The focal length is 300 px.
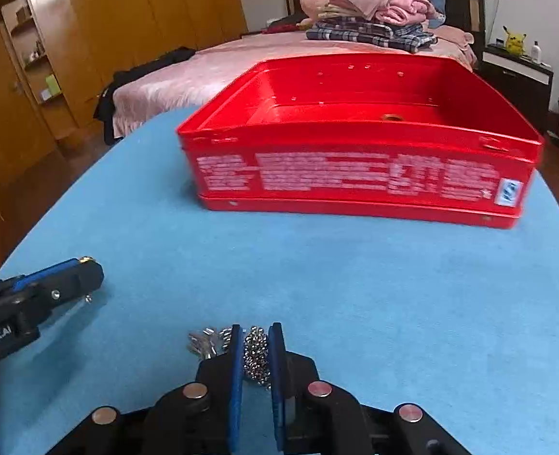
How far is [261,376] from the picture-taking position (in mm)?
118

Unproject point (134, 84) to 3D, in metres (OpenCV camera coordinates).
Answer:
(-0.722, -0.759, 1.268)

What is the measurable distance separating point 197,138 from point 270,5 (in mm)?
3485

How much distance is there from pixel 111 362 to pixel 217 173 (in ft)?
0.46

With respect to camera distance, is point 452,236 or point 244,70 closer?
point 452,236

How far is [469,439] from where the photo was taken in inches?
3.21

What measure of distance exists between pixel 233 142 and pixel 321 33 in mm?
1428

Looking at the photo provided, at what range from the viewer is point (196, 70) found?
1049 millimetres

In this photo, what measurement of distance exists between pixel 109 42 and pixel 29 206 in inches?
70.68

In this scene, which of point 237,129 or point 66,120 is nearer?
point 237,129

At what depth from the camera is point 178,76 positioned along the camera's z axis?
105.7 centimetres

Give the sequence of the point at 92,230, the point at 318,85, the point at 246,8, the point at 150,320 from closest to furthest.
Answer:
the point at 150,320, the point at 92,230, the point at 318,85, the point at 246,8

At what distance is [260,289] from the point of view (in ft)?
0.53

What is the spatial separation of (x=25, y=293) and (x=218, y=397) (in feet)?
0.34

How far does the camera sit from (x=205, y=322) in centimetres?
15.1

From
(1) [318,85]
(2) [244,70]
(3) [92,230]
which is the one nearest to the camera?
(3) [92,230]

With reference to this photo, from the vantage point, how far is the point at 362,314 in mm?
140

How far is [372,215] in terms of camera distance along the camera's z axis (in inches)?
7.46

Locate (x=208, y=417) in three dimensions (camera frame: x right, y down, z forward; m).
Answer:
(-0.018, 0.049, 0.064)

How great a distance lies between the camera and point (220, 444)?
0.182ft

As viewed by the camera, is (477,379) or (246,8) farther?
(246,8)

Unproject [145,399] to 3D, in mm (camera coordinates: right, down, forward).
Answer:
(-66, 85, 118)

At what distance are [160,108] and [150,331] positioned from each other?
97.4 centimetres
